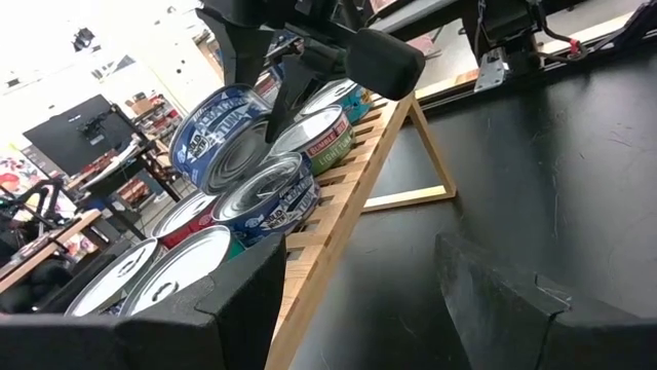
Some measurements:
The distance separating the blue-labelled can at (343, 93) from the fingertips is twenty-eight centimetres.
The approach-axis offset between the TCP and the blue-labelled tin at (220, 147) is eleven centimetres.
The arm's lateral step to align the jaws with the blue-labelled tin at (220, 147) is eight centimetres left.
